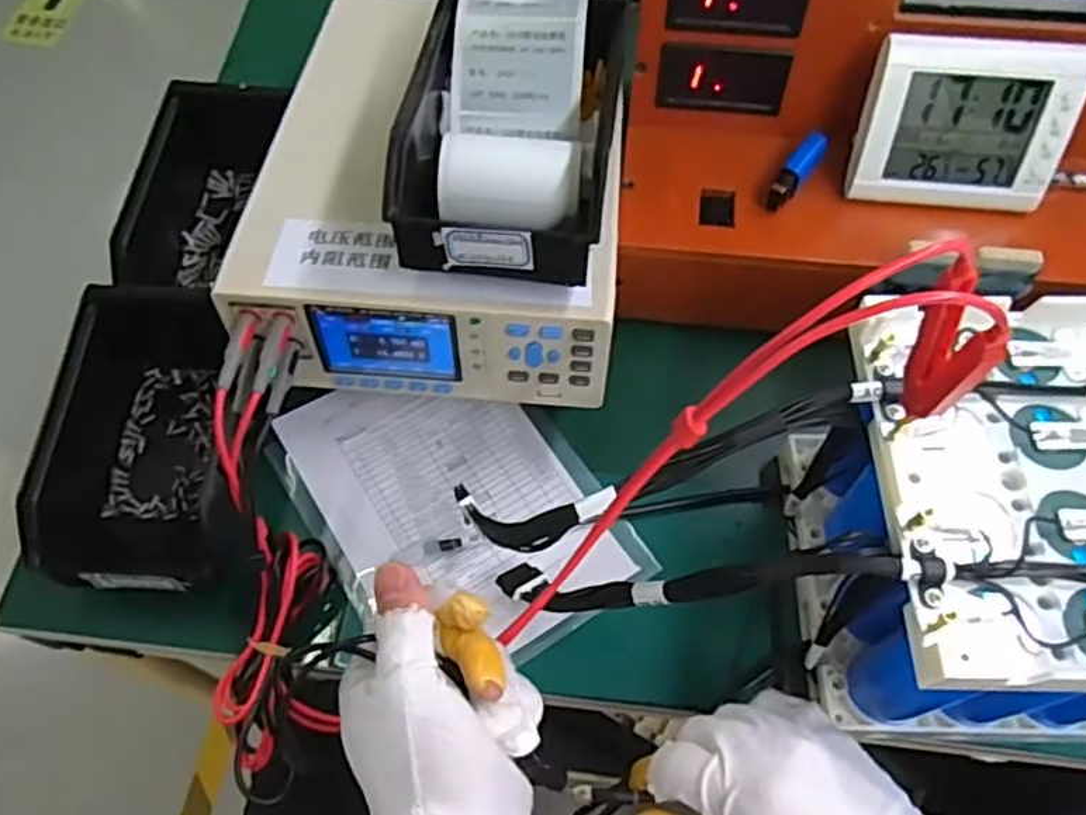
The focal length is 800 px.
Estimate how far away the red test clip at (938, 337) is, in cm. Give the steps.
Edge pixels: (964, 240), (935, 413)
Physical span ≈ 6.5 cm
Apparent span = √((964 − 935)² + (413 − 240)²) = 175 px
Depth = focal length × physical span / apparent span = 800 × 6.5 / 175 = 29.7 cm
